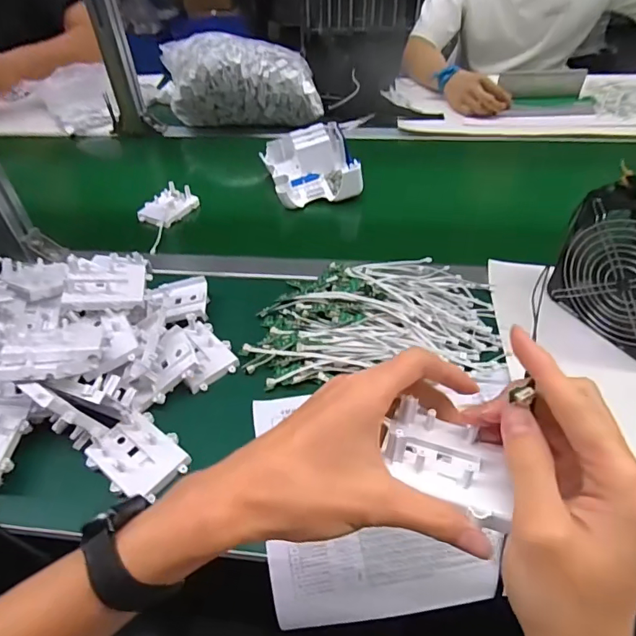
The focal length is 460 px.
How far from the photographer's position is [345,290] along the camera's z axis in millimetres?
548

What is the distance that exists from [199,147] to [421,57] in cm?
55.9

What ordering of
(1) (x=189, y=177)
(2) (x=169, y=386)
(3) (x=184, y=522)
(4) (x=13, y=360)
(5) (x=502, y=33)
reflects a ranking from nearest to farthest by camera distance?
(3) (x=184, y=522), (4) (x=13, y=360), (2) (x=169, y=386), (1) (x=189, y=177), (5) (x=502, y=33)

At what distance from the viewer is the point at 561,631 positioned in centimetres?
19.7

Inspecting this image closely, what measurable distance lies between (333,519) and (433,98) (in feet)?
3.31

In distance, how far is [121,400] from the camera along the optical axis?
17.58 inches

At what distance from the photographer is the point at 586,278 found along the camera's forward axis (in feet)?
1.69

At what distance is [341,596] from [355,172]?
56.4 cm

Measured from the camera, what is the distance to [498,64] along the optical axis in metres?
1.23

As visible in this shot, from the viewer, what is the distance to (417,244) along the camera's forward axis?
77.8 cm

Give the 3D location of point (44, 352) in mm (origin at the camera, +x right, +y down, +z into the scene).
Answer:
(-248, 31, 411)

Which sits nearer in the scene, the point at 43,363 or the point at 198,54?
the point at 43,363

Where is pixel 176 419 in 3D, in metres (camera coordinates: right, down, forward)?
(-0.143, 0.103, 0.462)

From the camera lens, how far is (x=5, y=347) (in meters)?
0.40

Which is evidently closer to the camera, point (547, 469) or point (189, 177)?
point (547, 469)

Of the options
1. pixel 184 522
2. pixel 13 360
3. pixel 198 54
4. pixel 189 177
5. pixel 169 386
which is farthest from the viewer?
pixel 189 177

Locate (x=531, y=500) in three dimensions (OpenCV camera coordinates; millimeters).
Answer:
(96, 82, 208)

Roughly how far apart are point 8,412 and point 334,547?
1.090 feet

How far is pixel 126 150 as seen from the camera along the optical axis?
0.96 meters

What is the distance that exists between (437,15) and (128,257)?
38.33 inches

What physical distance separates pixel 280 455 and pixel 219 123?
0.86 metres

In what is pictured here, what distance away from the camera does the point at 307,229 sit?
0.76m

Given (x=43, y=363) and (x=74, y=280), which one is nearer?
(x=43, y=363)
